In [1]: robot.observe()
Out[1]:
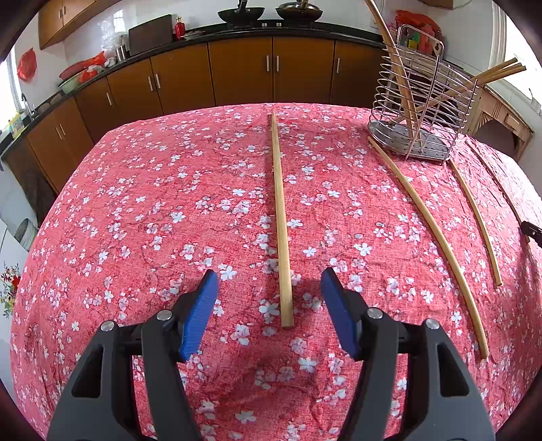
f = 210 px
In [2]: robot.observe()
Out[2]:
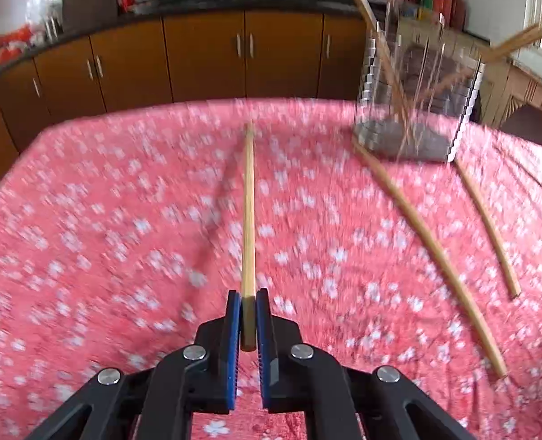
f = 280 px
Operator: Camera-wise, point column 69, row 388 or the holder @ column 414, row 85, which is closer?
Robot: point column 69, row 388
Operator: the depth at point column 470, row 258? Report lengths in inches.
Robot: 7.3
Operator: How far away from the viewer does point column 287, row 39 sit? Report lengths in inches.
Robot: 43.8
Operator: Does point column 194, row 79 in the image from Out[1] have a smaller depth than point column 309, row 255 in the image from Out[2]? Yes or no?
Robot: No
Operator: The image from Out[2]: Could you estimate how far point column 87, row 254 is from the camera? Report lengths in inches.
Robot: 6.6
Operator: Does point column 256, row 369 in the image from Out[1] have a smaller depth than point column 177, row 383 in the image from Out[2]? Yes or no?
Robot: No
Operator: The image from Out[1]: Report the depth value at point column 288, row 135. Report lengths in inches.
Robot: 8.9
